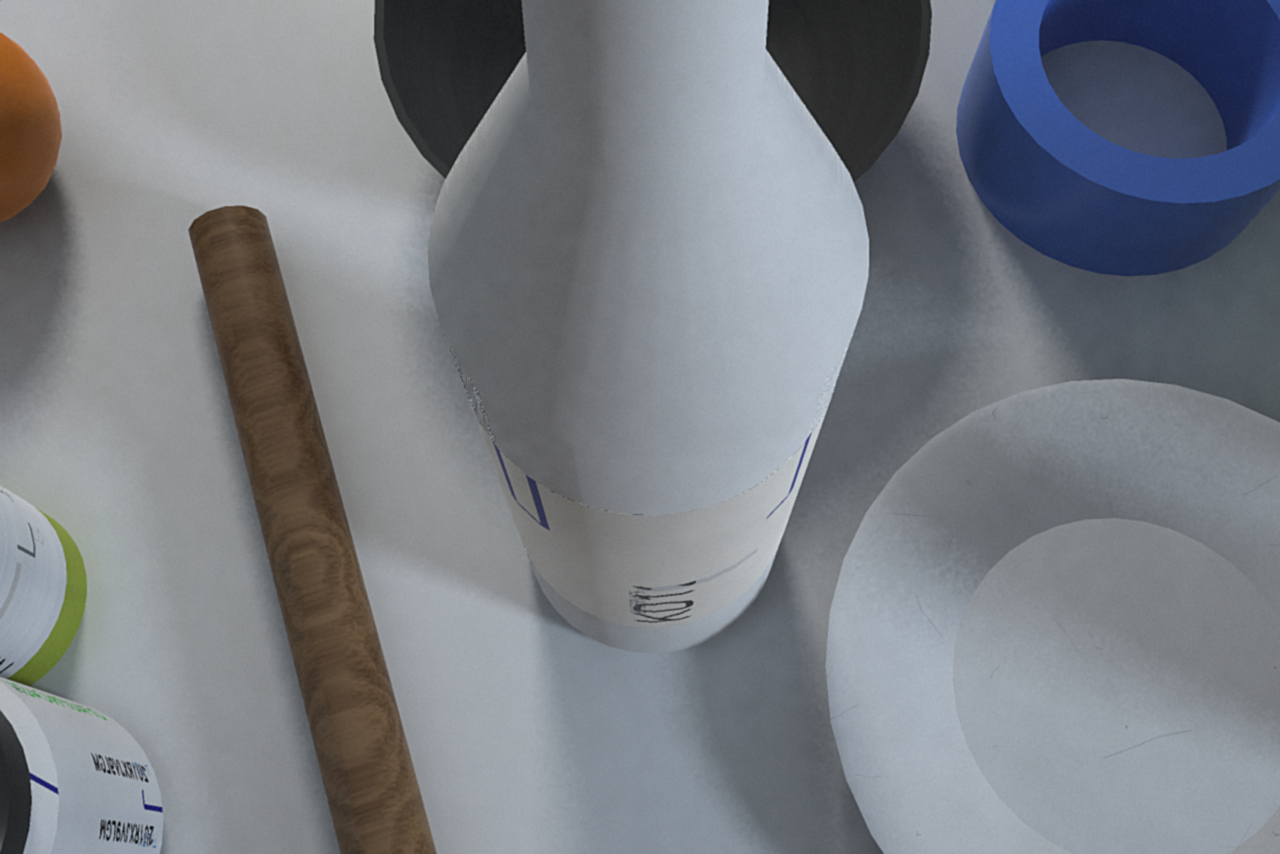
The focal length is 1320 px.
(1) Tell me how far into the scene the point at [1056, 763] sits, measured from the camera. Roughly is fine.
Solution: Somewhere near 37 cm.
(2) Nearer to camera: the point at [832, 436], or the point at [878, 804]?
Solution: Should be the point at [878, 804].
(3) The point at [798, 300] is how far from the camera? Roughly is fine.
Solution: Roughly 20 cm.
(4) Next, the distance between the point at [832, 436] and the point at [1010, 847]. Roughly is fine.
Solution: The distance is about 13 cm.
